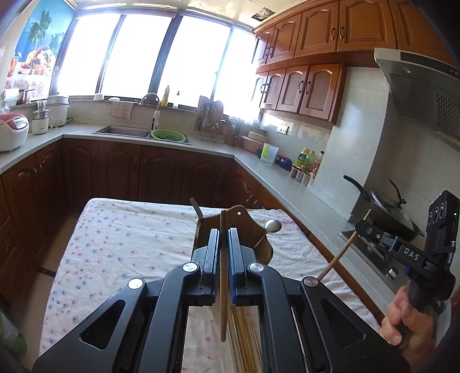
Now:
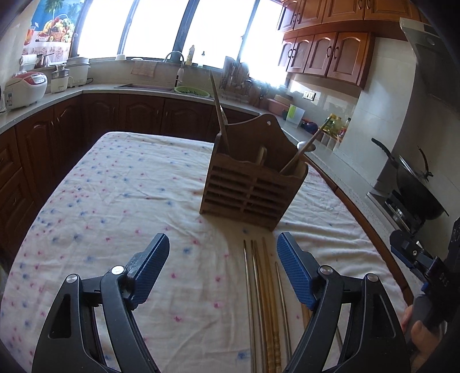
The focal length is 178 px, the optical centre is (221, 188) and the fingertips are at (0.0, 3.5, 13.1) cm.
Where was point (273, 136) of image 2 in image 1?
[243, 223]
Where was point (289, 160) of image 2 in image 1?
[258, 240]
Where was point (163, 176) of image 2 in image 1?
[151, 253]
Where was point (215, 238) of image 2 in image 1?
[202, 308]
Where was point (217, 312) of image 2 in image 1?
[210, 361]
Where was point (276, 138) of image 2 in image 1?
[246, 224]
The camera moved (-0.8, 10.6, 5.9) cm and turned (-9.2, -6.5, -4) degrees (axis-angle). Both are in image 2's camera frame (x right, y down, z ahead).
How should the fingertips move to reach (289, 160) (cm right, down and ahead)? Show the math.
Match in image 1: (258, 240)
Lens distortion: too large to triangulate
Depth by eye ≈ 29.4 cm
Right of the camera ≈ 12.0 cm
Down from the camera ≈ -4.9 cm
From the fingertips = (right, down, depth) − fingertips = (12.0, -4.9, 29.4) − (0.0, 3.5, 13.1) = (12.0, -8.4, 16.3) cm
If I closed now, would that point be between the fingertips? no
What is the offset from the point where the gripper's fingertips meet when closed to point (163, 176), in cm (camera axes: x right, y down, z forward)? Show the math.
Match in image 1: (151, 253)
Lens distortion: too large to triangulate
Depth by eye ≈ 36.0 cm
Right of the camera ≈ -12.2 cm
Down from the camera ≈ -2.4 cm
From the fingertips = (right, down, depth) − fingertips = (-12.2, -2.4, 36.0) − (0.0, 3.5, 13.1) = (-12.2, -5.9, 22.9) cm
If I closed now, would that point be between the fingertips? no
